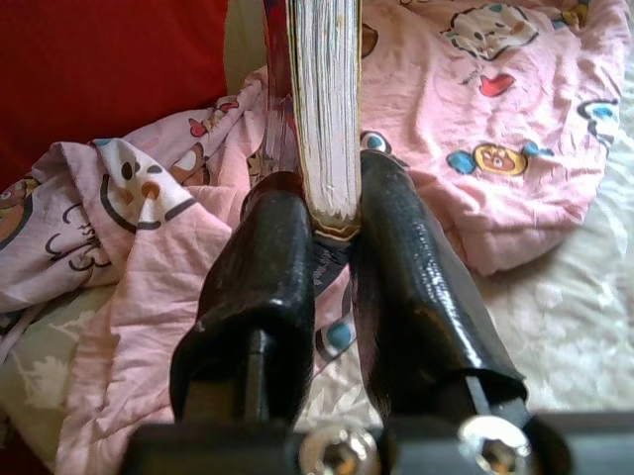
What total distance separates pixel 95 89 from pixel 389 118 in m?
0.459

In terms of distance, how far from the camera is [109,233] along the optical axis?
1.645 feet

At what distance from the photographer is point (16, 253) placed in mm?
478

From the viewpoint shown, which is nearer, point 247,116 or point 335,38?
point 335,38

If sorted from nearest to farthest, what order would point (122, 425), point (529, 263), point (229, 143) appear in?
1. point (122, 425)
2. point (529, 263)
3. point (229, 143)

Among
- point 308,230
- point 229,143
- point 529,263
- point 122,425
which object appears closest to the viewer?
point 308,230

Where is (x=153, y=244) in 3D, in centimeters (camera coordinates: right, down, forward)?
(-17.9, 1.1, 45.0)

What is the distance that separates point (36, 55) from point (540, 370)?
2.225 ft

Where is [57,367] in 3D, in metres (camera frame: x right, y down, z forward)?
(-0.288, 0.151, 0.453)

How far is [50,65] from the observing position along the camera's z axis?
504 mm

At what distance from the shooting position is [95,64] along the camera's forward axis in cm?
54.7

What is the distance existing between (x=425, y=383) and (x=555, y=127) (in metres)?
0.669

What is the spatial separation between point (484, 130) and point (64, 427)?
26.99 inches

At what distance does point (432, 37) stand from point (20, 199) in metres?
0.820

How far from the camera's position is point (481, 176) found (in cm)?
56.5

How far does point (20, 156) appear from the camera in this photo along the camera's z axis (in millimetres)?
552

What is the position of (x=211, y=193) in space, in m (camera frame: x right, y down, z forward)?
(-0.134, -0.056, 0.534)

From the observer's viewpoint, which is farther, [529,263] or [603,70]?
[603,70]

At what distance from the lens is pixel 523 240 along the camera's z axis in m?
0.438

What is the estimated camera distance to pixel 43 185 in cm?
52.9

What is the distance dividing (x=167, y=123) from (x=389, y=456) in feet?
2.391

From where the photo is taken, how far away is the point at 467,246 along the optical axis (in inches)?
17.90
